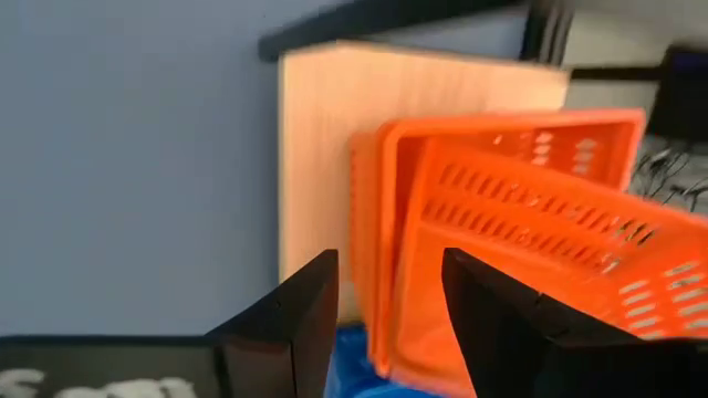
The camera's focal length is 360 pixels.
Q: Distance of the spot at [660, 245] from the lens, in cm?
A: The camera is 17.5 centimeters from the spot at [660, 245].
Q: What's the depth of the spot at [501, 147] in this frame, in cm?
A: About 18.8 centimeters from the camera.
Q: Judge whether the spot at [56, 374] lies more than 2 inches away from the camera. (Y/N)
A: N
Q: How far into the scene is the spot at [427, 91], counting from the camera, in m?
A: It's 0.207 meters away.
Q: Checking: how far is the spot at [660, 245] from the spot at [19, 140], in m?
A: About 0.318 meters.
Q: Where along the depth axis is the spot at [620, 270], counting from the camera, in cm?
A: That's 18.7 centimeters.
